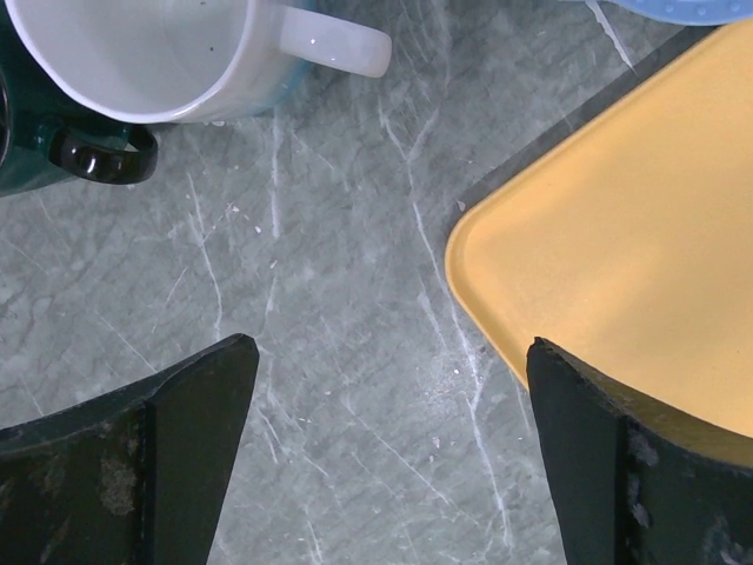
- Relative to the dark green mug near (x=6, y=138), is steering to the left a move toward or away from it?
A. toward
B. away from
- A. toward
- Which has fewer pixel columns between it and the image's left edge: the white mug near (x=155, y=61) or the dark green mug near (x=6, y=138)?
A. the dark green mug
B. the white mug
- A. the dark green mug
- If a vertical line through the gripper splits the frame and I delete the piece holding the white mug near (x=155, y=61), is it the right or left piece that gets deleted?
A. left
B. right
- A. left
